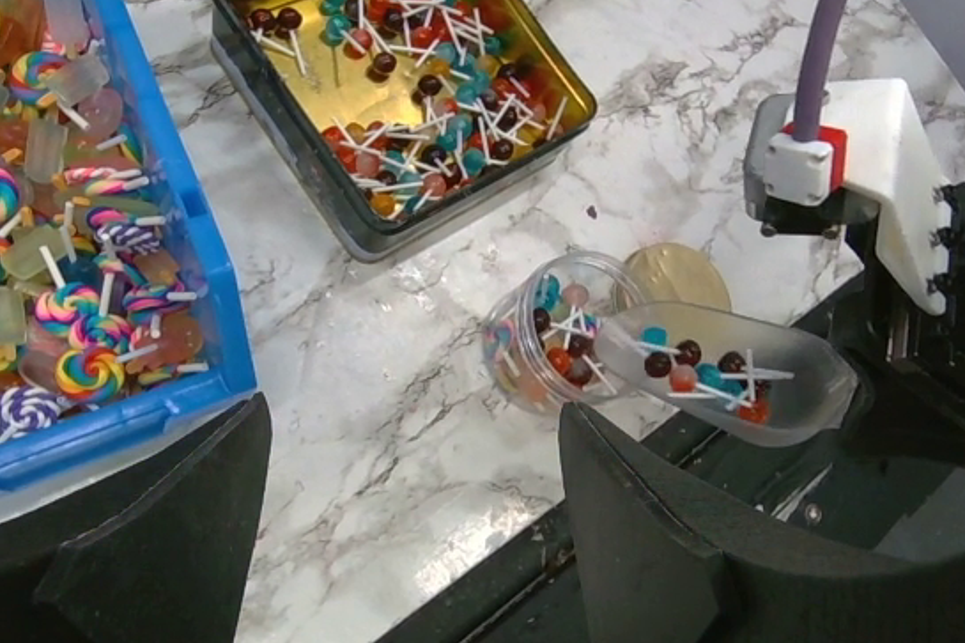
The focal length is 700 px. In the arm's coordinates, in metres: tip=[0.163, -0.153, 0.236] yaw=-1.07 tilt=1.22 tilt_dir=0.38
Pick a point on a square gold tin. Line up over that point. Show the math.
Square gold tin: pixel (404, 64)
Going straight down, the gripper lands at: (293, 502)
Offset right in the image ≈ 0.052 m
Offset up in the image ≈ 0.274 m
Image right, in the arm's axes = (cos(yaw), sin(yaw)) = (cos(-1.07), sin(-1.07)) = (0.480, -0.877)
Image up, in the arm's axes = (-sin(yaw), cos(yaw)) = (0.877, 0.480)
Move = offset right × image right + offset up × image up = 0.052 × (0.480, -0.877) + 0.274 × (0.877, 0.480) = (0.265, 0.086) m
Goal = tip + move = (0.163, -0.153) + (0.265, 0.086) = (0.428, -0.067) m
Length of the move = √(0.265² + 0.086²) = 0.279 m
Lined up already (within 0.02 m)? 0.279 ≥ 0.02, so no
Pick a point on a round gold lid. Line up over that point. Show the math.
Round gold lid: pixel (673, 273)
Going straight down, the gripper lands at: (293, 502)
Offset right in the image ≈ 0.238 m
Offset up in the image ≈ 0.152 m
Image right, in the arm's axes = (cos(yaw), sin(yaw)) = (cos(-1.07), sin(-1.07)) = (0.480, -0.877)
Image up, in the arm's axes = (-sin(yaw), cos(yaw)) = (0.877, 0.480)
Move = offset right × image right + offset up × image up = 0.238 × (0.480, -0.877) + 0.152 × (0.877, 0.480) = (0.248, -0.136) m
Goal = tip + move = (0.163, -0.153) + (0.248, -0.136) = (0.411, -0.289) m
Length of the move = √(0.248² + (-0.136)²) = 0.283 m
Lined up already (within 0.02 m)? 0.283 ≥ 0.02, so no
